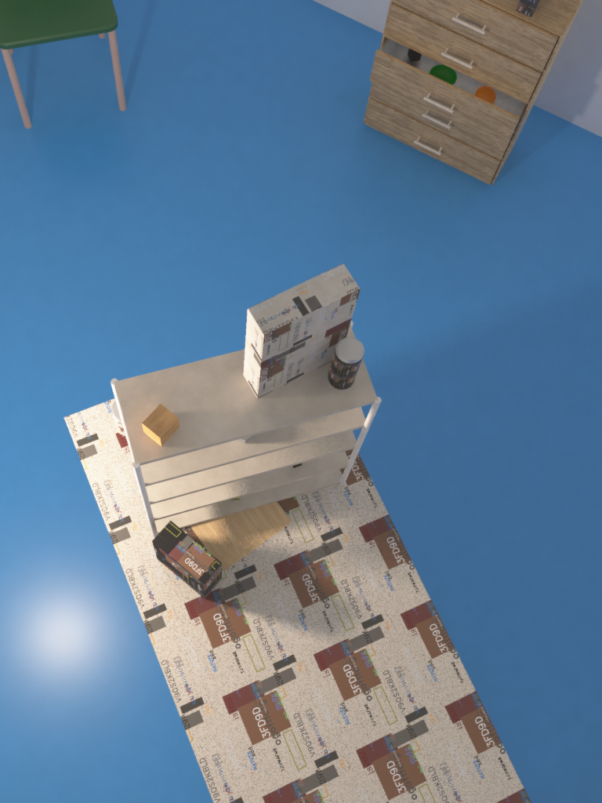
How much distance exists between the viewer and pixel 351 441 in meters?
2.031

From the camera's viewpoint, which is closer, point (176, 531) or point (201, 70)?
point (176, 531)

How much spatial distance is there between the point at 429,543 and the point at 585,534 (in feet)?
1.816

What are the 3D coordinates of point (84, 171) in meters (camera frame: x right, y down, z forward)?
(-0.845, -0.897, 3.571)

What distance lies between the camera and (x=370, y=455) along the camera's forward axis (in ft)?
10.616

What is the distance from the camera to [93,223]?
11.447ft

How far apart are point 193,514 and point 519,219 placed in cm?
208.2

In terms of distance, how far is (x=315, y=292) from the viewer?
1532mm

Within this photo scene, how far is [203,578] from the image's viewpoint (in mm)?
1990

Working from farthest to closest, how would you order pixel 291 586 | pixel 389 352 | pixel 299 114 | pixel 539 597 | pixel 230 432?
pixel 299 114 > pixel 389 352 > pixel 539 597 > pixel 291 586 > pixel 230 432

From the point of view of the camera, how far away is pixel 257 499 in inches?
88.50

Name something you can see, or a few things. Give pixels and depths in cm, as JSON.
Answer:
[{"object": "block", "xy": [161, 424], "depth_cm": 166.7}]

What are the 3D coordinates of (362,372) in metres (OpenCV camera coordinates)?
(0.120, -0.058, 1.792)

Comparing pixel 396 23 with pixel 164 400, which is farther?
pixel 396 23

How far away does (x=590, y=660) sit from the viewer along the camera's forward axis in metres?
3.034

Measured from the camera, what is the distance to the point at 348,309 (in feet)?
5.232

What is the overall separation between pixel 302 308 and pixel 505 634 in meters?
1.909

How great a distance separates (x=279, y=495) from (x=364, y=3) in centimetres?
251.5
